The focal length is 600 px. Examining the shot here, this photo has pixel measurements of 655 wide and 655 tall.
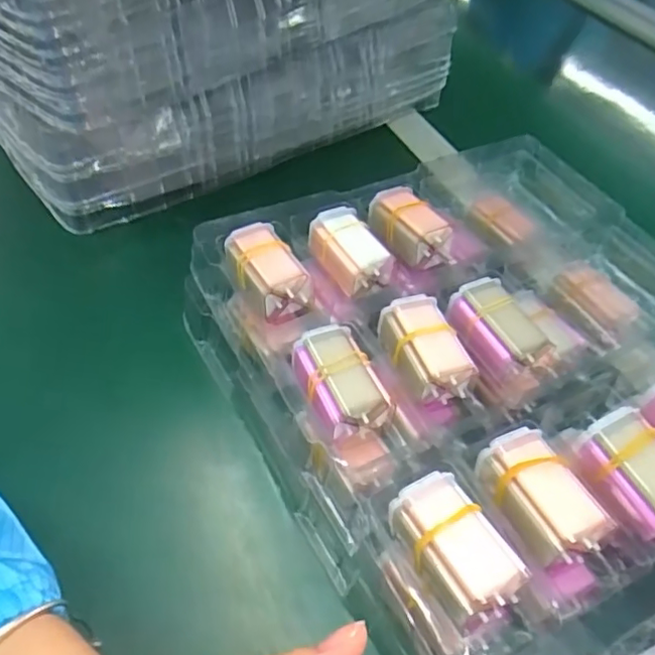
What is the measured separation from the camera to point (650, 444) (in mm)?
290

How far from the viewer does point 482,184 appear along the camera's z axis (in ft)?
1.611

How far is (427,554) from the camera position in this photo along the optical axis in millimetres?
258

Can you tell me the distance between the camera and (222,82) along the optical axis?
469mm

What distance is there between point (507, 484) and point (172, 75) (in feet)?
1.168

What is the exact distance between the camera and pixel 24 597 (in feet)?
0.744

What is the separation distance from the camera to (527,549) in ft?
0.890

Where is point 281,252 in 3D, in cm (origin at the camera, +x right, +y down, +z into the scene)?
(-2.8, -4.6, 36.7)

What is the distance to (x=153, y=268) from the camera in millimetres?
561

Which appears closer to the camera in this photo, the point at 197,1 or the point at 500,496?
the point at 500,496

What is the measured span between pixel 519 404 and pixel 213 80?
1.046 ft

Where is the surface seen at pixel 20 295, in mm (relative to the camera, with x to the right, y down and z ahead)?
(-339, -35, 660)

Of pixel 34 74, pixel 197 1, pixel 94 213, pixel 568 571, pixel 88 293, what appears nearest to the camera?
pixel 568 571

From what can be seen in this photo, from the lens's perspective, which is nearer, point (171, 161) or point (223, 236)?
point (223, 236)

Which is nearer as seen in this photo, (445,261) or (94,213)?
(445,261)

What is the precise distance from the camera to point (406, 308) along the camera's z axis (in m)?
0.347

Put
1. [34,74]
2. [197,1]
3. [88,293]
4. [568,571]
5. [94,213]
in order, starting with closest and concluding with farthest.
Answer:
[568,571], [34,74], [197,1], [94,213], [88,293]

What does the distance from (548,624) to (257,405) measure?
18.5cm

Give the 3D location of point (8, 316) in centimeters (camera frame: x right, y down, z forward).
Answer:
(-36.6, -1.2, 68.5)

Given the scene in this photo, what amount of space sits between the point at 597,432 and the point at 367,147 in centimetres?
40.3

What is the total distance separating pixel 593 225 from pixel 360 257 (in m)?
0.181

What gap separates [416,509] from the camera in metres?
0.268

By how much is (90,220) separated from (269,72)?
0.618 feet
